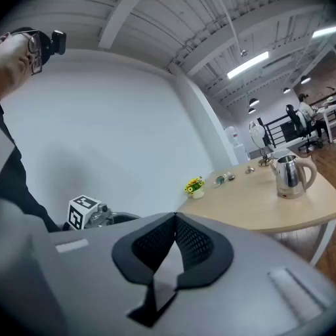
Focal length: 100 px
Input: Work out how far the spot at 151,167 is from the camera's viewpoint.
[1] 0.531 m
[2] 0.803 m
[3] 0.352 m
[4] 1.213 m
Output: 2
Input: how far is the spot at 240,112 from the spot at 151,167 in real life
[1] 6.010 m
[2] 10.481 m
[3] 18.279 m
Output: 1
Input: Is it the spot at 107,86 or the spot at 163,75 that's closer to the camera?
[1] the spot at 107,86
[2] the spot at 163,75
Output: 1
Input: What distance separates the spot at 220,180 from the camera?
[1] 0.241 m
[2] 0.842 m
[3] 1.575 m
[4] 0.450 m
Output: 2
